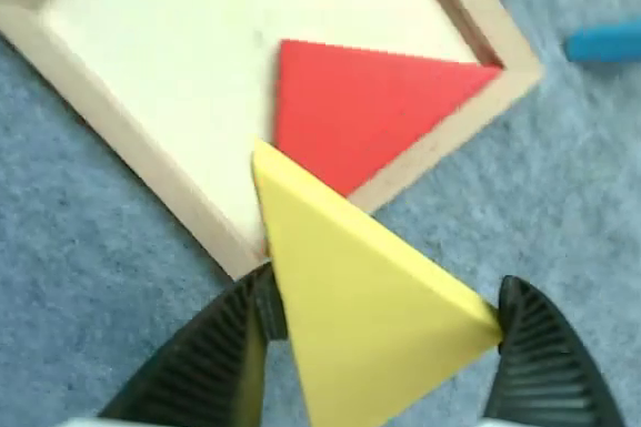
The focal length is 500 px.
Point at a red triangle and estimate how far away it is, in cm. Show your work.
Location: (362, 109)
Edge pixels: (375, 174), (390, 53)
Size in pixels = √((390 - 375)² + (174 - 53)²) = 122 px
Physical size ≈ 3.7 cm
Distance from the camera = focal length · physical size / size in pixels = 500 · 3.7 / 122 = 15.2 cm
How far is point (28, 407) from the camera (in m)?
0.179
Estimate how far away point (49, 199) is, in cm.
16.4
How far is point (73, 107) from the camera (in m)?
0.150
